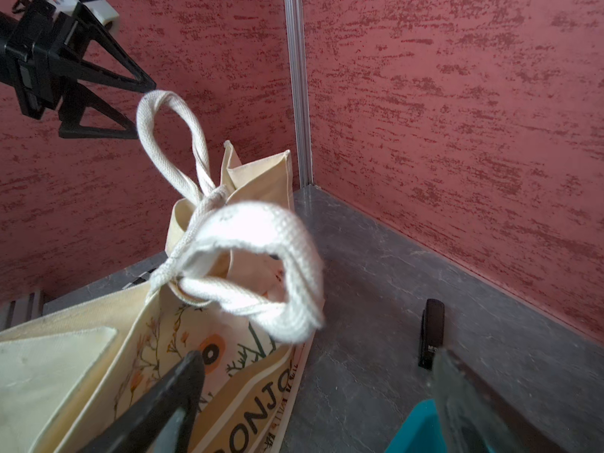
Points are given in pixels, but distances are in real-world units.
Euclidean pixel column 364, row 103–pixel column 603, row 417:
618 mm
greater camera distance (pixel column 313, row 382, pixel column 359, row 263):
pixel column 359, row 263
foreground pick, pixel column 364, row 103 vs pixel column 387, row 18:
pixel column 387, row 18
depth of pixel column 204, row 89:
608 mm
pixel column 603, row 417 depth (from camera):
312 mm
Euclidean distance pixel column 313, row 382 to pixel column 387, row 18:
611 mm
